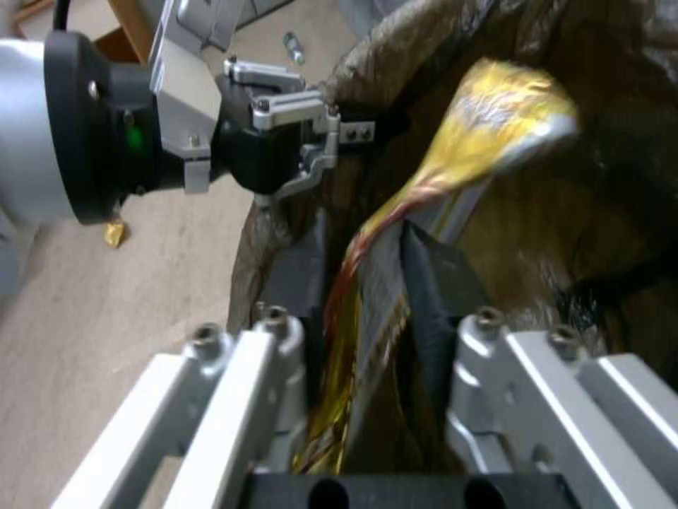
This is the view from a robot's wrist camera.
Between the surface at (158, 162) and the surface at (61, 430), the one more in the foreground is the surface at (158, 162).
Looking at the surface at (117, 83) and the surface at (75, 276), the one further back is the surface at (75, 276).
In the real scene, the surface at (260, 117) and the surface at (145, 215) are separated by 115.2 cm, point to point.
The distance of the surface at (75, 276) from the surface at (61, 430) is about 45.3 cm.
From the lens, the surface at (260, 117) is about 18.0 cm away.
